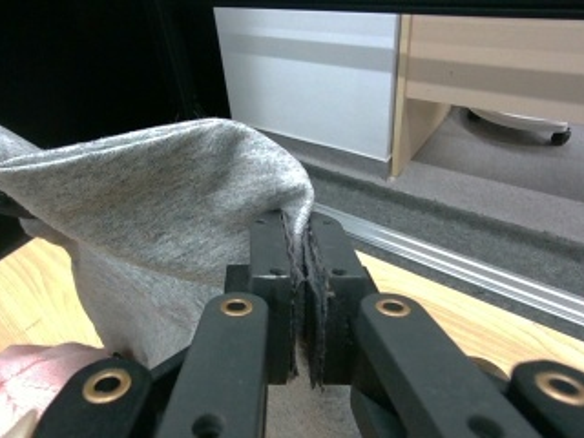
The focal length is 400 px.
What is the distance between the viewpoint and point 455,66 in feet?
3.902

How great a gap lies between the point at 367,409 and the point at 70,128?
1.495 meters

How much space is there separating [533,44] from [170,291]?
3.998 feet

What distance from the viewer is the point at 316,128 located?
1597 millimetres

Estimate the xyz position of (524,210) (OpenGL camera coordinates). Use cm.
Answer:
(73.6, 2.6, -132.3)

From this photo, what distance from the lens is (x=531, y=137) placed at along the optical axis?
5.326 ft

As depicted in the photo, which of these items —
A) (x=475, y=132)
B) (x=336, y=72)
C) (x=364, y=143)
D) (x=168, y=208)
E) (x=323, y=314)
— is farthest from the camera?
(x=475, y=132)

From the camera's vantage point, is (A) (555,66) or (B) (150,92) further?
(B) (150,92)

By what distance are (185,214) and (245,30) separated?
61.90 inches

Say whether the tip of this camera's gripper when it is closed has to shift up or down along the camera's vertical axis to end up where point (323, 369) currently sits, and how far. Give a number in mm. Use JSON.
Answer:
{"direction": "down", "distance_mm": 23}

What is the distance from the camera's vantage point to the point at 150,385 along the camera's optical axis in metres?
0.054

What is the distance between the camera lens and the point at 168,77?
4.588 feet

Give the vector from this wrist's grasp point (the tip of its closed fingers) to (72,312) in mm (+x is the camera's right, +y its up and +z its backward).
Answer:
(-246, -99, -311)

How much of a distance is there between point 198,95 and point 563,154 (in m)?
1.359

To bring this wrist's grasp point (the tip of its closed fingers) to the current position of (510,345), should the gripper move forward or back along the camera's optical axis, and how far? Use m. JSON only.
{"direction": "forward", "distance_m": 0.246}

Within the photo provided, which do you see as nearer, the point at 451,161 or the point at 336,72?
the point at 336,72

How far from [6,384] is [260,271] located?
14.1cm

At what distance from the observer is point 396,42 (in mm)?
1212

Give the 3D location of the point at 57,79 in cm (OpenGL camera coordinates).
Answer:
(-75.5, 45.0, -121.0)

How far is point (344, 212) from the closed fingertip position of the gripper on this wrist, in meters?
1.314

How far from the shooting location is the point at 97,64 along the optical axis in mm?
1287

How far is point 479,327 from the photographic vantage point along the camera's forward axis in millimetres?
375

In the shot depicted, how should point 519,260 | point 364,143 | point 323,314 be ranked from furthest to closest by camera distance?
point 364,143 → point 519,260 → point 323,314

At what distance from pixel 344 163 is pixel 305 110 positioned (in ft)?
0.846

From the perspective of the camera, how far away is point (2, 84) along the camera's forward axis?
1.101m

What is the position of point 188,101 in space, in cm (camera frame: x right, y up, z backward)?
(-38.8, 44.1, -145.6)

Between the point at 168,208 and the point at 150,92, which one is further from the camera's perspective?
the point at 150,92
